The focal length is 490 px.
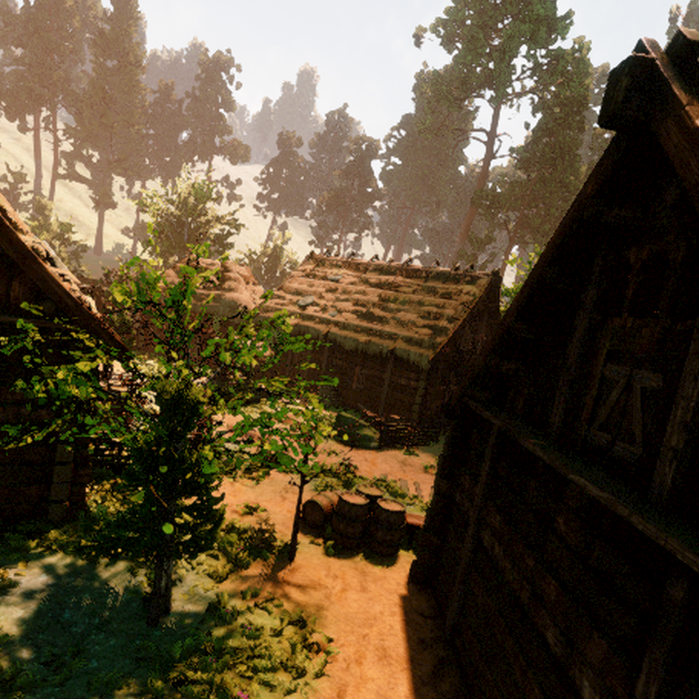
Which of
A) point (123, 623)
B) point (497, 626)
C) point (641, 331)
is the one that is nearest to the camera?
point (641, 331)

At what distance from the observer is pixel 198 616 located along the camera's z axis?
7.31 m

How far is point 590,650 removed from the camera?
4.49 meters

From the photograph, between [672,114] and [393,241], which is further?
[393,241]

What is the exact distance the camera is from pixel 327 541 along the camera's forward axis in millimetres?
10243

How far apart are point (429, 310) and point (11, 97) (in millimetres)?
61614

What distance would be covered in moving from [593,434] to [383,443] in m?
13.4

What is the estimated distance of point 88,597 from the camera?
277 inches

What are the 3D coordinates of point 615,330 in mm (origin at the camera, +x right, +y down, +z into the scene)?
(3010, -205, 5825)

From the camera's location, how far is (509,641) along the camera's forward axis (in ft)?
19.7

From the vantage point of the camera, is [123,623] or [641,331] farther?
[123,623]

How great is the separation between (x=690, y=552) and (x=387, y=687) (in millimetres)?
4803

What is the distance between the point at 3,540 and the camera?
7726 mm

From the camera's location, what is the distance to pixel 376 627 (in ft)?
25.6

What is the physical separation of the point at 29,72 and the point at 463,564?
72377 millimetres

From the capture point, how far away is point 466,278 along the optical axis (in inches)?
994

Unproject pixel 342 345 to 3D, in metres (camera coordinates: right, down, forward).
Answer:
(-0.43, -0.14, 24.81)

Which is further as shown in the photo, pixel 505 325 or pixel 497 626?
pixel 505 325

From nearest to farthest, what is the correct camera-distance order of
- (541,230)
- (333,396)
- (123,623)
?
(123,623) → (333,396) → (541,230)

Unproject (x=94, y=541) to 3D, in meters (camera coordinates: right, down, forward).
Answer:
(-4.55, 3.43, 8.34)

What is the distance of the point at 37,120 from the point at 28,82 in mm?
11377

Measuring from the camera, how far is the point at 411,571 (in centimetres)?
959

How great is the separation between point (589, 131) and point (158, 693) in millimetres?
79979
